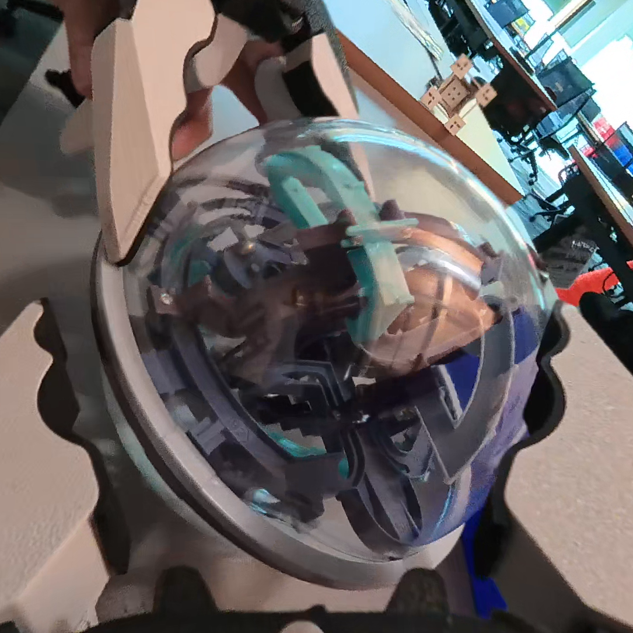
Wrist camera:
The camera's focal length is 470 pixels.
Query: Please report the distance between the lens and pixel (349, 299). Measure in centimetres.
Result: ~12.2 centimetres.
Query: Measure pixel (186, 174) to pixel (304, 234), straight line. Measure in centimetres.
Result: ~4.2 centimetres.
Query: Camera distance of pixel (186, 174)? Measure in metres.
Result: ~0.139 metres.
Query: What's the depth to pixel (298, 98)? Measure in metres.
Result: ~0.212 metres.
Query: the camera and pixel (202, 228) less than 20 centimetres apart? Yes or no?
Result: Yes.
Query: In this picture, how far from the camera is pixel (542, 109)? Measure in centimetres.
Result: ~352.2 centimetres.
